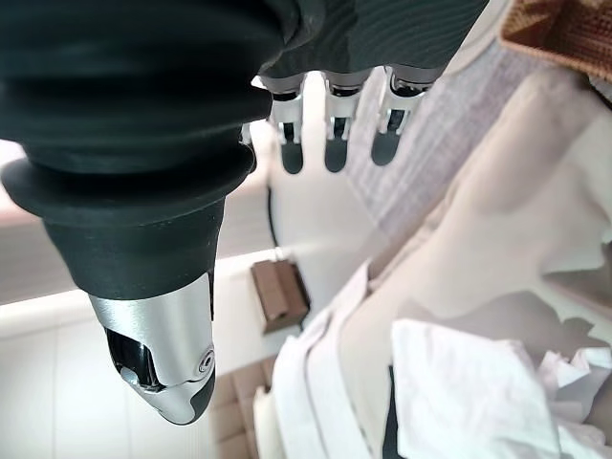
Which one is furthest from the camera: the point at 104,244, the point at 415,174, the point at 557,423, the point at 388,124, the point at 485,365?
the point at 415,174

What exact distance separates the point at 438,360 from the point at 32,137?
49.1 centimetres

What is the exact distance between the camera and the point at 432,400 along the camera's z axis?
1.386 ft

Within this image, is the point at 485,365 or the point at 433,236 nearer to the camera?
the point at 485,365

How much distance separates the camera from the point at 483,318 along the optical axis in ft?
1.264

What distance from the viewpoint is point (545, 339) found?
1.116 feet

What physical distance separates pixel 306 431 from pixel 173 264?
4.079 feet

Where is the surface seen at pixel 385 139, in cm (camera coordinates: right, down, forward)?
(5.0, -5.7, 16.4)

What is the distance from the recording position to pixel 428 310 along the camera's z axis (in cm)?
45.3

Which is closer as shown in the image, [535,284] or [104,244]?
[104,244]

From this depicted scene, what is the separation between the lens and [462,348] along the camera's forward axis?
1.321ft

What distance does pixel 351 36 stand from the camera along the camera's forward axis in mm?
92

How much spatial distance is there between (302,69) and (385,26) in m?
0.031

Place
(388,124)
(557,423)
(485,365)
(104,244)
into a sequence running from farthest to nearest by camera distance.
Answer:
1. (485,365)
2. (557,423)
3. (388,124)
4. (104,244)

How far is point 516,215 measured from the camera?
15.22 inches

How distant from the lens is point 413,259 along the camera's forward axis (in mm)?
522

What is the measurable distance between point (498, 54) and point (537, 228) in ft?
1.729

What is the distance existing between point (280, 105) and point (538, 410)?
0.411 metres

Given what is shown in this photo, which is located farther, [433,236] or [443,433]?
[433,236]

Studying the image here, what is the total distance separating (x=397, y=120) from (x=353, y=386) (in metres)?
0.681

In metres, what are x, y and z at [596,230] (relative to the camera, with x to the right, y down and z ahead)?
(0.355, -0.015, 0.353)

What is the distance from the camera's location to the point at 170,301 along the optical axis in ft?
0.212

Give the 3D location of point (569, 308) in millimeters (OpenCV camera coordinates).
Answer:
(306, 72, 335)
